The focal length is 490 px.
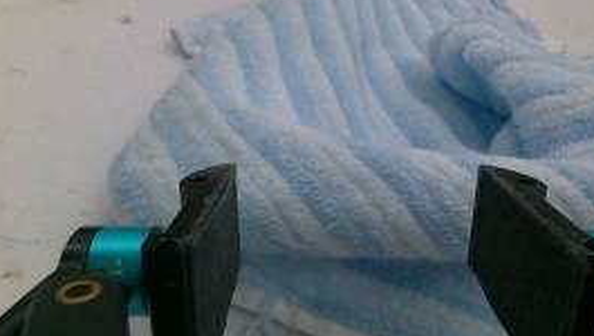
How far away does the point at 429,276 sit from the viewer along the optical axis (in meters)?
0.15

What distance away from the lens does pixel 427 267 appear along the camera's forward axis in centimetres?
14.8

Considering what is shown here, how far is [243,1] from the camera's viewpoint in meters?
0.27

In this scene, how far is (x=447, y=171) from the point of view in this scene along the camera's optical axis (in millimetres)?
121

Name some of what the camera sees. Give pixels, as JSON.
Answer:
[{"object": "towel", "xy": [373, 99]}]

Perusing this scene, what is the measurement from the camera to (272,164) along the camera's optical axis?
0.13 metres

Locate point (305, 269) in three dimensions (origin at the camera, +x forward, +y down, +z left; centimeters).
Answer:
(14.6, 3.1, -0.3)

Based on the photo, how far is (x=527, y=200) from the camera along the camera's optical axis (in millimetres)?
81

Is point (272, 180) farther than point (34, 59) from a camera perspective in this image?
No

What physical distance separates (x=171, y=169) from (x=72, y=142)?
6.7 centimetres

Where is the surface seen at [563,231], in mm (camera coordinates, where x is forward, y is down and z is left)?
(72, 10, -40)

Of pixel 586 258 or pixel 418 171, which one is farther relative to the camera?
pixel 418 171

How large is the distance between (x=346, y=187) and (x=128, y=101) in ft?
0.36

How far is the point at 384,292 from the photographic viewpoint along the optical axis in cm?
14.5

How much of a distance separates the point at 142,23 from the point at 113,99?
6.1cm

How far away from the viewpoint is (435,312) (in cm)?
14.3

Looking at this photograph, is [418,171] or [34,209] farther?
[34,209]

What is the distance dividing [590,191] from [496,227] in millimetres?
50
